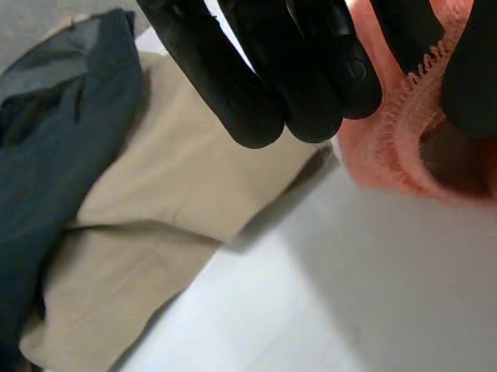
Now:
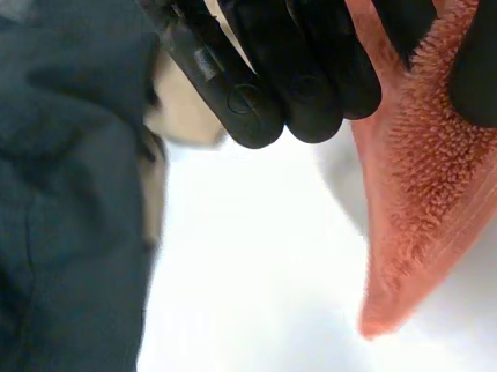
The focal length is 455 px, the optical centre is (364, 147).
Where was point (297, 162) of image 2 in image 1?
out of view
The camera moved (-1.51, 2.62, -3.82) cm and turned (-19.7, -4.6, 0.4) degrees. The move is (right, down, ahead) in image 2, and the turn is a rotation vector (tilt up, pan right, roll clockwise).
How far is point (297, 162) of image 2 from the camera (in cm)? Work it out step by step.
Match in image 1: out of view, so can't triangulate
Estimated depth ≈ 24.9 cm
